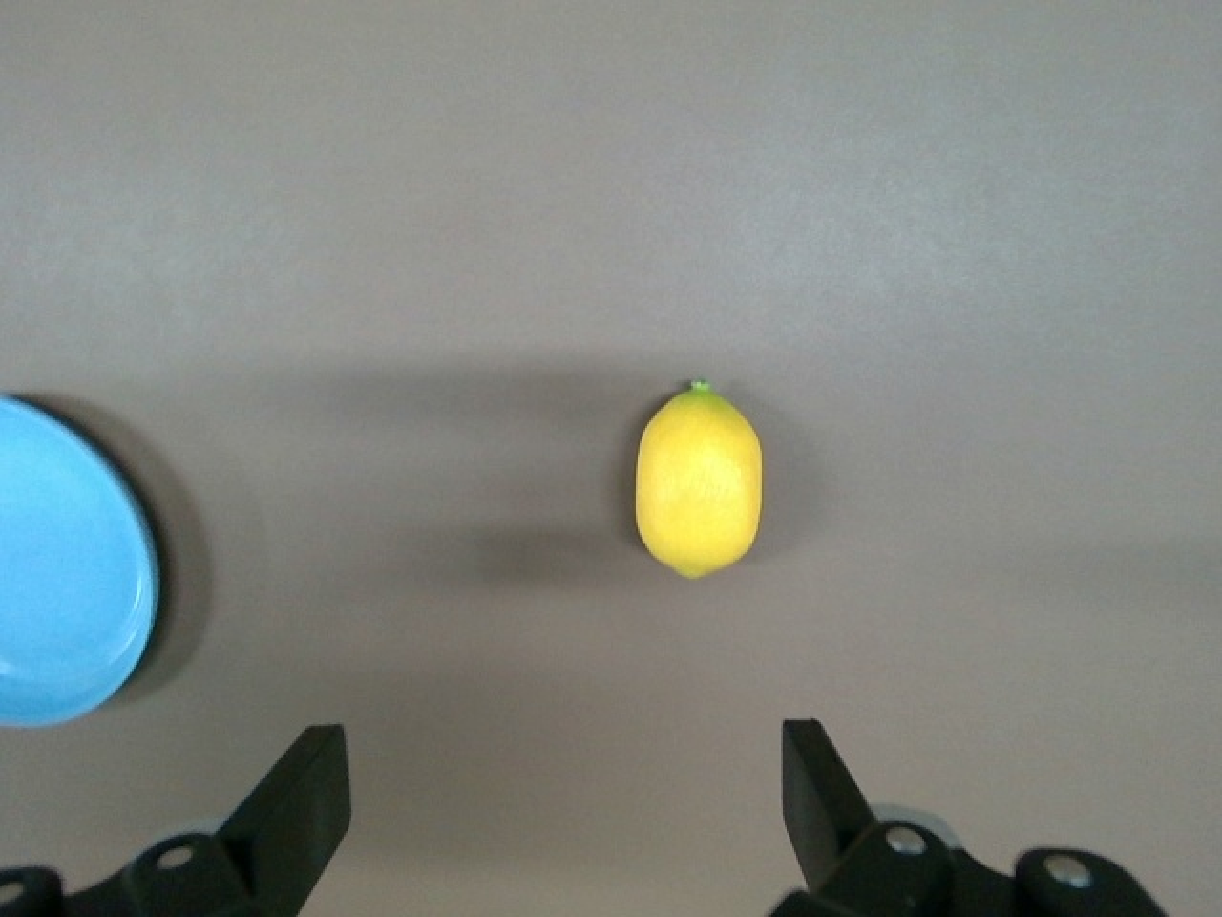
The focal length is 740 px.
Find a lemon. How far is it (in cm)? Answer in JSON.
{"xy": [701, 457], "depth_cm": 32.4}
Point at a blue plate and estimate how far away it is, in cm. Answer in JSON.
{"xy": [79, 554], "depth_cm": 42.8}
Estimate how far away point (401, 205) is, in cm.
37.3
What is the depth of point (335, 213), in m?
0.378
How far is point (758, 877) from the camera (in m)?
0.426
